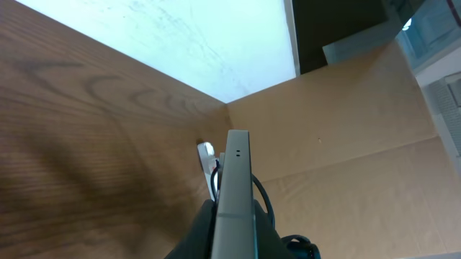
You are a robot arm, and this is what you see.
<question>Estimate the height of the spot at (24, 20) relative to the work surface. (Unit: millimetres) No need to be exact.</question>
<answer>Around 0 mm.</answer>
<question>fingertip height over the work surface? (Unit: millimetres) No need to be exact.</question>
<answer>Around 269 mm.</answer>
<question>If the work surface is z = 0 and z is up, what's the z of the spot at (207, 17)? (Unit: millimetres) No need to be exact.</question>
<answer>Around 203 mm.</answer>
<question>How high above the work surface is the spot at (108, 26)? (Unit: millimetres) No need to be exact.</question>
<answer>Around 47 mm.</answer>
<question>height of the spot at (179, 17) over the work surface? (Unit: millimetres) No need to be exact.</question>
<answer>Around 158 mm.</answer>
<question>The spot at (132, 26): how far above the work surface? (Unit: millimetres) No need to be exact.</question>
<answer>Around 76 mm.</answer>
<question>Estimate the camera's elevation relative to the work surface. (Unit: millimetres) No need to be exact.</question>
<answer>Around 306 mm.</answer>
